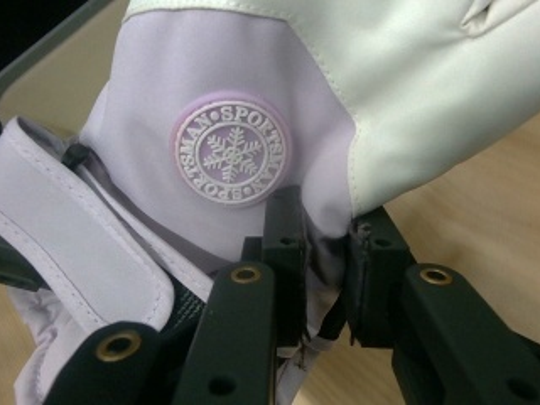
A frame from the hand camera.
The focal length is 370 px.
If things can only be pushed leftward in the camera's view, which of the glove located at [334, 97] or the round snowflake badge should be pushed to widen the gap between them?
the round snowflake badge
Would pushing the glove to the right, as seen from the camera, move it toward the round snowflake badge?
no
